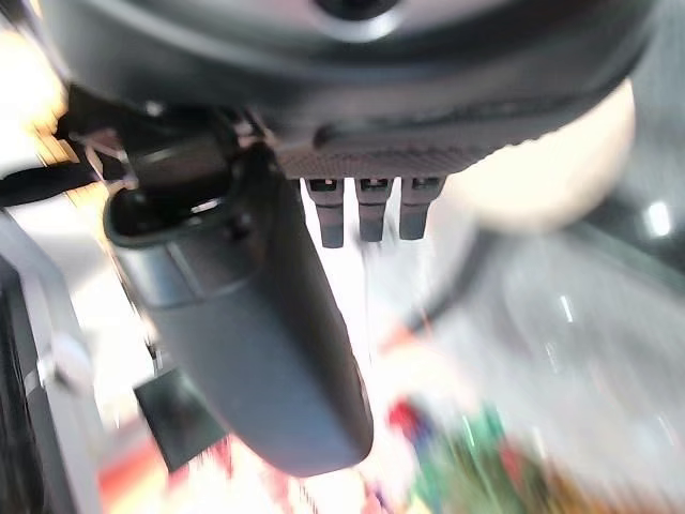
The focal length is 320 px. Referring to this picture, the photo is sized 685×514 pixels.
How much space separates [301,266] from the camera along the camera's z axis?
71 millimetres

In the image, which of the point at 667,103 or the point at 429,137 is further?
the point at 667,103

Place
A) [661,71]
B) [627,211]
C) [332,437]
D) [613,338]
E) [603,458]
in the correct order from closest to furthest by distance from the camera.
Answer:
[332,437] < [661,71] < [627,211] < [613,338] < [603,458]

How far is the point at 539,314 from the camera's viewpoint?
0.355 meters

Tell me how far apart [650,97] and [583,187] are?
0.221ft

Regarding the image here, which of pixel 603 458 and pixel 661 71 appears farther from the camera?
pixel 603 458

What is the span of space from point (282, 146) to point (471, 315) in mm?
440

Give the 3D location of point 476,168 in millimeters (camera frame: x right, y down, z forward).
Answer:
(136, -95, 319)

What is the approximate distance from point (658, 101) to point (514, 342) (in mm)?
291

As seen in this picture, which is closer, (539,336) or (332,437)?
(332,437)

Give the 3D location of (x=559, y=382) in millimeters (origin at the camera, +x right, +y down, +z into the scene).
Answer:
(262, 141, 381)

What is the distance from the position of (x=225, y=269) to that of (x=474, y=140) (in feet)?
0.174

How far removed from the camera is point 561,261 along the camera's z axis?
0.989 feet

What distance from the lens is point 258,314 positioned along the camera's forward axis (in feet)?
0.212

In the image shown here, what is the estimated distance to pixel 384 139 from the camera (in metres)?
0.062

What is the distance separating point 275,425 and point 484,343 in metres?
0.436

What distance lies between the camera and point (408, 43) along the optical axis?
4.4 cm

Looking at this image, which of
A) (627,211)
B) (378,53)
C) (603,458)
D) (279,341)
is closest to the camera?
(378,53)

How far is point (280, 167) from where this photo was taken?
0.066 meters

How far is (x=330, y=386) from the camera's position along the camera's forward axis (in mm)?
85

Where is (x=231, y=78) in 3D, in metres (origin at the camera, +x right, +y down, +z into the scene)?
(-0.016, -0.027, 0.047)

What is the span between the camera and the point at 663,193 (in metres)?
0.217

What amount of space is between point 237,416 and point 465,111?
0.272 feet
